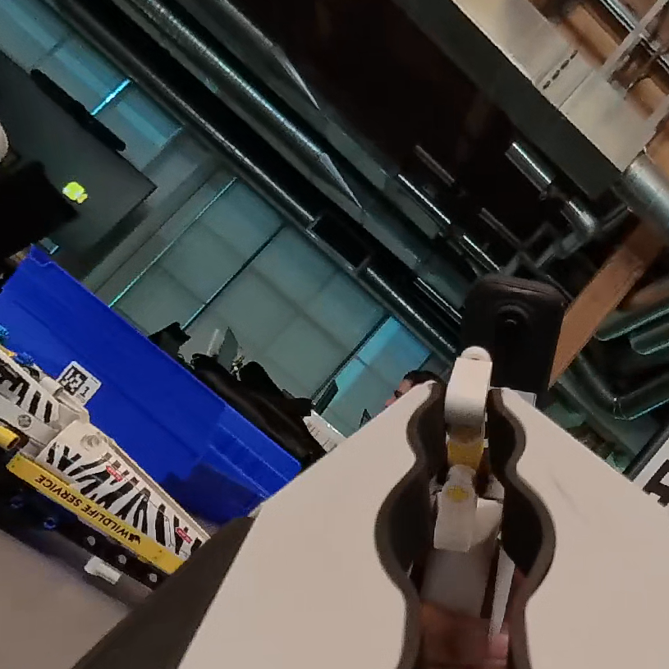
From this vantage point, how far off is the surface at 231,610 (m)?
~0.080 m
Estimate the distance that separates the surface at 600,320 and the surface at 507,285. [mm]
~3189 mm
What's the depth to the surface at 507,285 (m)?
~0.290 m
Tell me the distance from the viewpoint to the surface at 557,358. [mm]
~3176 mm
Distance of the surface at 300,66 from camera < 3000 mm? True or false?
False
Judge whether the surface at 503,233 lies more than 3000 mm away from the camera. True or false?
True
